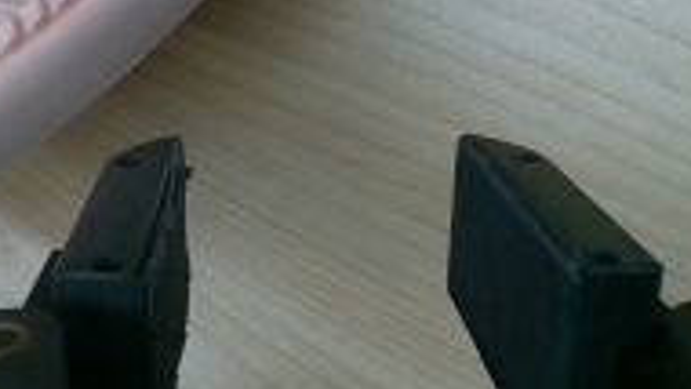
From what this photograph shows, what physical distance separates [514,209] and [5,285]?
14.3 centimetres

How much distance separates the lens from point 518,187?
9.4 centimetres

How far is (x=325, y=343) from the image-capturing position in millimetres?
189

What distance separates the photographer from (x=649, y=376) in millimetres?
80

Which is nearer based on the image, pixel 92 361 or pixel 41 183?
pixel 92 361

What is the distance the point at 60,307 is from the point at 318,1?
13.5 cm

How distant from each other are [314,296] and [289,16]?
0.069 m

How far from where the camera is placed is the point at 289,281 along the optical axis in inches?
7.48

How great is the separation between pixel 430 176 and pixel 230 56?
5.7cm

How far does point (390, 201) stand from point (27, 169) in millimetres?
90

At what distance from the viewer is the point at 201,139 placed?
7.54 inches

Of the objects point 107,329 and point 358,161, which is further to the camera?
point 358,161

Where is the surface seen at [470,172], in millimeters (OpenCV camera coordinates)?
(16, -3, 108)

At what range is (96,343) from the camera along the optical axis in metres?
0.074

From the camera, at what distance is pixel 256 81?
19.3 cm

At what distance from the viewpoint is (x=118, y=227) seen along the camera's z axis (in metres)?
0.083

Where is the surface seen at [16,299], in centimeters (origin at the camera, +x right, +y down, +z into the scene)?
(-8.1, 2.6, 18.9)

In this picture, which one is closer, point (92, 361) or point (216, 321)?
point (92, 361)

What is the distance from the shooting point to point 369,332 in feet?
0.622

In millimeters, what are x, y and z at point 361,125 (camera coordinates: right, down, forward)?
(3, -17, 192)

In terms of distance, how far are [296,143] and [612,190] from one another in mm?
75
